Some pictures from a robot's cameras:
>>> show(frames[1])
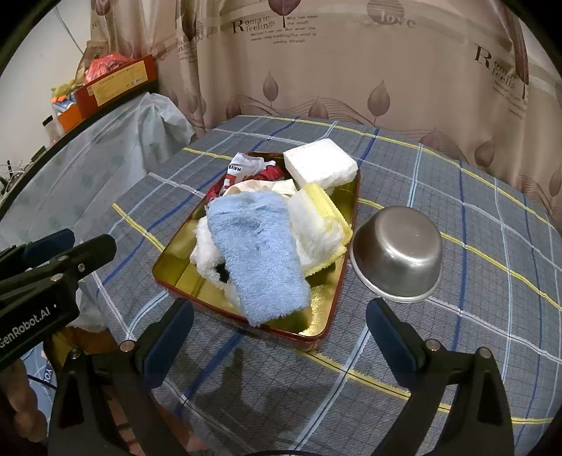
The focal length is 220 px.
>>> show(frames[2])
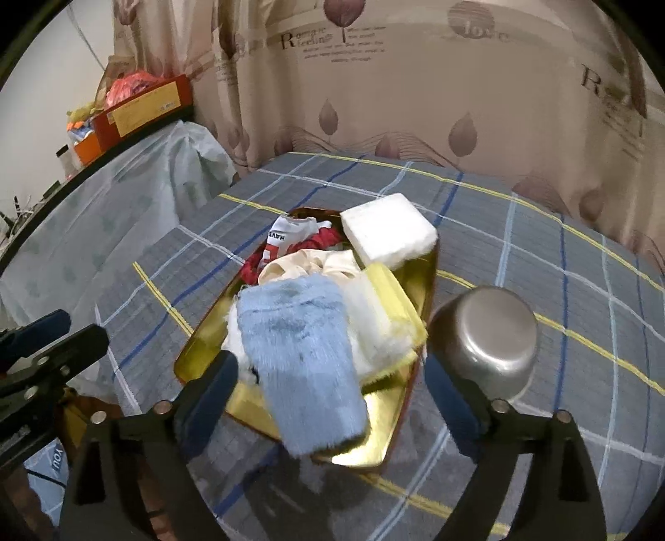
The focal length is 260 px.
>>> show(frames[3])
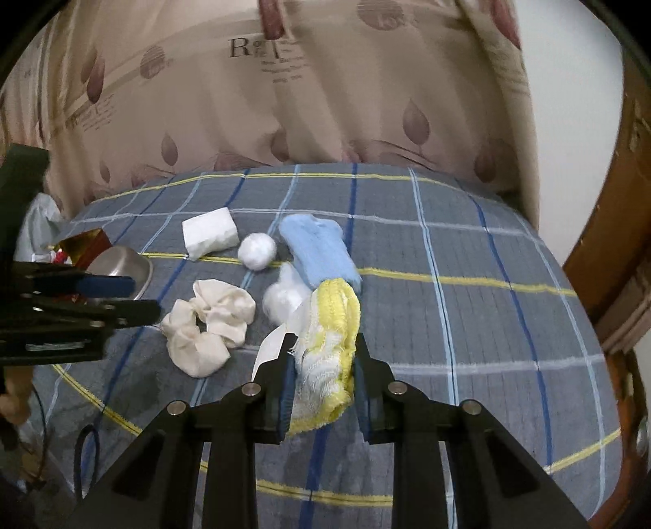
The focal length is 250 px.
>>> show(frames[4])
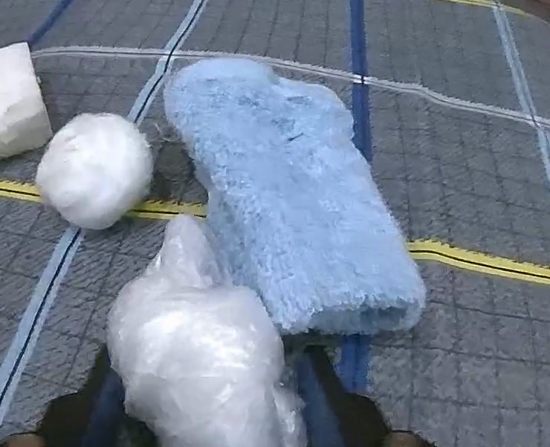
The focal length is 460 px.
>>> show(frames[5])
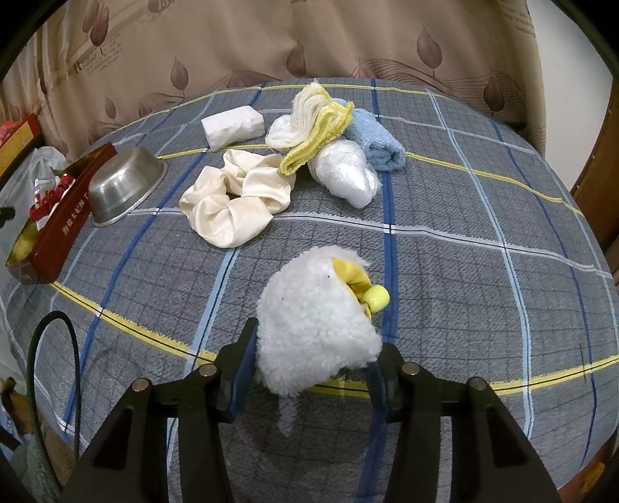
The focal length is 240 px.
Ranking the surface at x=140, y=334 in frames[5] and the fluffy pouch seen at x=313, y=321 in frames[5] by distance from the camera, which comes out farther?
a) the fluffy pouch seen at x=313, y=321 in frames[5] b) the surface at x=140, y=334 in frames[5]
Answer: b) the surface at x=140, y=334 in frames[5]
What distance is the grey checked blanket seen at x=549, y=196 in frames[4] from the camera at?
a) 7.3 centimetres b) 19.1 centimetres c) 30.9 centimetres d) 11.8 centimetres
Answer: b) 19.1 centimetres
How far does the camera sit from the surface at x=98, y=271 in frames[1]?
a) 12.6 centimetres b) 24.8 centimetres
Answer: b) 24.8 centimetres
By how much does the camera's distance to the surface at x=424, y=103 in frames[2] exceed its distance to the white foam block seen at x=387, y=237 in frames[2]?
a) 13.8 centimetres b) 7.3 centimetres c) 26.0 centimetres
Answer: a) 13.8 centimetres
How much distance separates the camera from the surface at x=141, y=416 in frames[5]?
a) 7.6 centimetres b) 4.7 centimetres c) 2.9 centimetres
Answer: b) 4.7 centimetres
